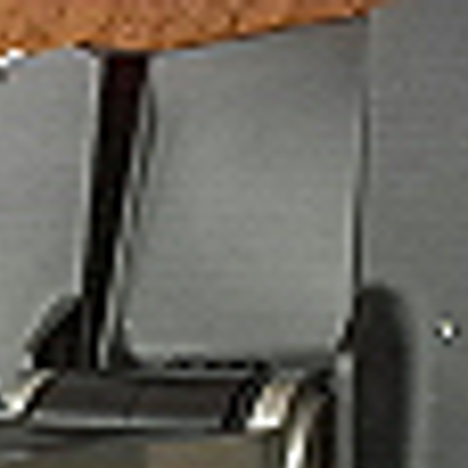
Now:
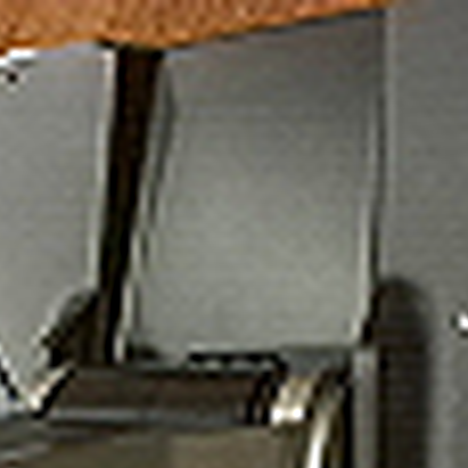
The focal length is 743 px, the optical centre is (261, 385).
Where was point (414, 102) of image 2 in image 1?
[395, 111]
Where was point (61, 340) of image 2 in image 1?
[44, 347]
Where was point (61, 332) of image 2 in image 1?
[44, 339]
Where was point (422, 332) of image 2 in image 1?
[402, 340]
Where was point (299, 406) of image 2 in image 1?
[275, 414]
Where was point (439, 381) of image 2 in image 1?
[419, 389]
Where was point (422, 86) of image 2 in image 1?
[403, 95]
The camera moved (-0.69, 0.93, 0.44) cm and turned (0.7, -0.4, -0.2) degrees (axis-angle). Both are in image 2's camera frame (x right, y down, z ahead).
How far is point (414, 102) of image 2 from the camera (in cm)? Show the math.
In image 1: (395, 111)
Lens distortion: small
With the camera's turn undone = (395, 111) rotated by (-0.7, 0.4, 0.2) degrees = (401, 121)
Parallax in y = 121 - 102 = 19 px
Pixels from centre = 121 - 385 = -264 px
Depth = (focal length × move down - pixels from centre × move ahead) / parallax = (743 × 0.93 - (-264) × 0.44) / 19 = (690.99 - (-116.16)) / 19 = 807.15 / 19 = 42.5 cm
